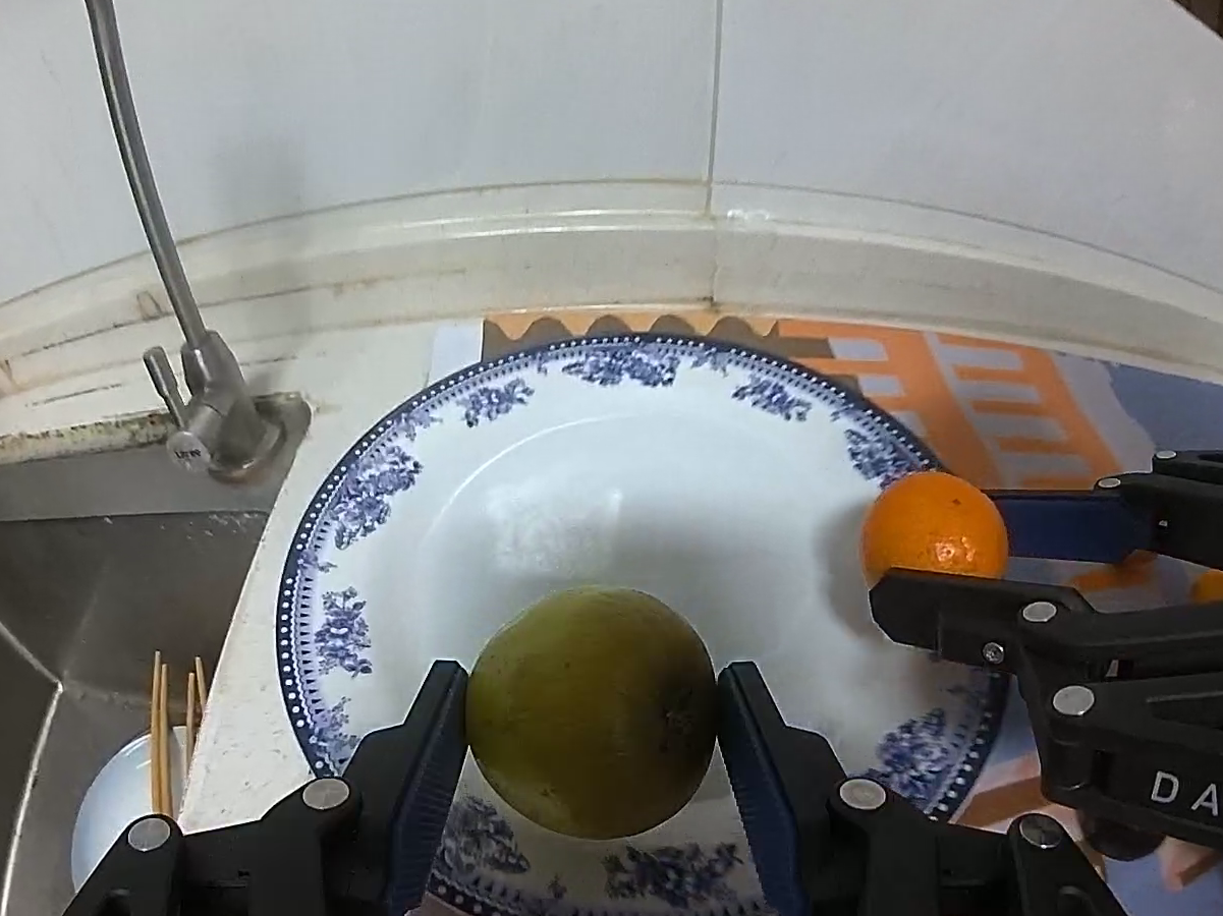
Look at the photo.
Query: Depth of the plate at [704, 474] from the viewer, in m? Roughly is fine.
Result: Maybe 0.21 m.
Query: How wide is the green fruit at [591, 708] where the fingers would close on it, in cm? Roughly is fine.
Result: 4 cm or so.
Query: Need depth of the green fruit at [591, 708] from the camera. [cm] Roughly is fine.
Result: Roughly 9 cm from the viewpoint.
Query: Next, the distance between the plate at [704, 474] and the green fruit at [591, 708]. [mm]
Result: Looks like 130 mm.
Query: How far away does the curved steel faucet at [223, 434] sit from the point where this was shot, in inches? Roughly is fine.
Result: It's 9 in away.
